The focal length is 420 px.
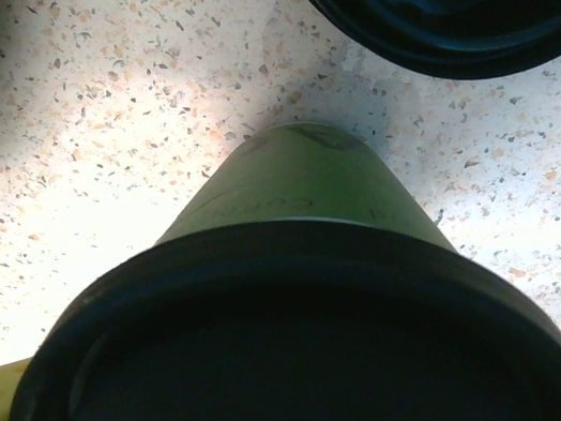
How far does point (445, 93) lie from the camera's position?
0.142m

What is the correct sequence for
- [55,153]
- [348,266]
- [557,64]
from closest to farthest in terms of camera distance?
[348,266], [557,64], [55,153]

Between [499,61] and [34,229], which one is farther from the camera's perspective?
[34,229]

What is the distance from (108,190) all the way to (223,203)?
104 mm

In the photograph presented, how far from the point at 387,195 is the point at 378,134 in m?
0.069

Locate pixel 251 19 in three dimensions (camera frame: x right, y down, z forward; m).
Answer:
(-0.009, -0.062, 0.135)

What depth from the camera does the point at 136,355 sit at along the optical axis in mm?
57

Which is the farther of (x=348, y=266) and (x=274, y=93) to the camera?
(x=274, y=93)

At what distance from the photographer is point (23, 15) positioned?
0.453ft

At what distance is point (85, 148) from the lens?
158 mm

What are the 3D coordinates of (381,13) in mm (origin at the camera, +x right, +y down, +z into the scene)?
(21, -40, 85)

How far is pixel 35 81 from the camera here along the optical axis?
0.485ft

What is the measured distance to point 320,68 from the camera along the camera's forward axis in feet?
0.461

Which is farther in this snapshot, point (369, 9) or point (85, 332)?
point (369, 9)

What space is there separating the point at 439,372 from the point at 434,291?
0.035ft

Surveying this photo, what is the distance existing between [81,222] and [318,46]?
4.56 inches

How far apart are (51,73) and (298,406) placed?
14.7cm

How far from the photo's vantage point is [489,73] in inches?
3.48

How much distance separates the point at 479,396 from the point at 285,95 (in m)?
0.116

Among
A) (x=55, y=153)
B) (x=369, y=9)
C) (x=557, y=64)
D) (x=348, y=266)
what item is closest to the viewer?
(x=348, y=266)

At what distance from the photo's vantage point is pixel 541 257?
0.555 ft

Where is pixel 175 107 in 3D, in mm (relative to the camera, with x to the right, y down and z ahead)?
(-37, -36, 149)

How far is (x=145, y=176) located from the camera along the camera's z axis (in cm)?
16.2
